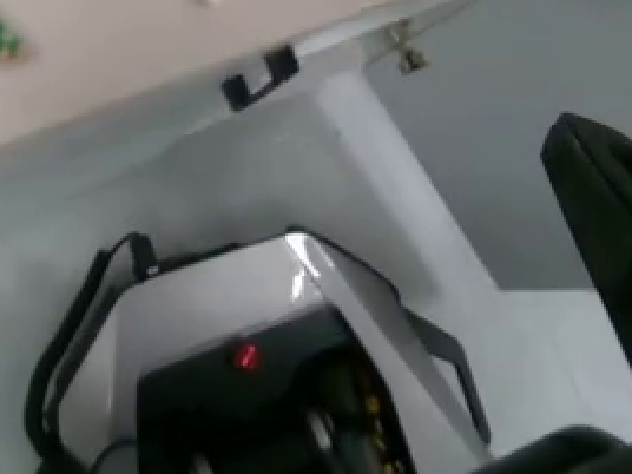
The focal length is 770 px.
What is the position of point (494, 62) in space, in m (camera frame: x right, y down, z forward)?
(0.207, -0.207, 0.934)

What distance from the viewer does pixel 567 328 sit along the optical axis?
1398 mm

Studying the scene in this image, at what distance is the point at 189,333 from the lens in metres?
0.900

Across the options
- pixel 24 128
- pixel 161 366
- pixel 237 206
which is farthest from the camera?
pixel 237 206

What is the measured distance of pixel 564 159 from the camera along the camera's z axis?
0.130 metres

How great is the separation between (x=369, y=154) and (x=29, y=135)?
96.7 cm

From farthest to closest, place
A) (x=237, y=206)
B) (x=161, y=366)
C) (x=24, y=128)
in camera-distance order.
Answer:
(x=237, y=206) → (x=161, y=366) → (x=24, y=128)

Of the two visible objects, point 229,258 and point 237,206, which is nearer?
point 229,258

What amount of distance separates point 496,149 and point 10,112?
81.5 cm

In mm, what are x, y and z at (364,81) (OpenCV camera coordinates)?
(74, -250, 1242)

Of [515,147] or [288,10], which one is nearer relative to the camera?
[288,10]

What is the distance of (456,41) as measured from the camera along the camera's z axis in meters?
0.962

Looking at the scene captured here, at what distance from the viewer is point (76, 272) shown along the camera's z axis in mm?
1047

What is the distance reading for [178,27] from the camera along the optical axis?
326mm

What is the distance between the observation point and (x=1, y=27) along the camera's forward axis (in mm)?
282

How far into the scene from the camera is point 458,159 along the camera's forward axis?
1.098m

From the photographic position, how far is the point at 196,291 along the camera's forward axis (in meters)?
0.902

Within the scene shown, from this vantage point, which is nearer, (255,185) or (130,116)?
(130,116)

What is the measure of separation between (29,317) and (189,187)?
292 millimetres

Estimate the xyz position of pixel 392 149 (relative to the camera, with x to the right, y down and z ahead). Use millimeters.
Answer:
(119, -141, 1257)

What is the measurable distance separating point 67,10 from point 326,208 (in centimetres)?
90.8

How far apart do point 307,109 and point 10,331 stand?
0.549 m

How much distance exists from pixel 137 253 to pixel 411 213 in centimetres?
46.0
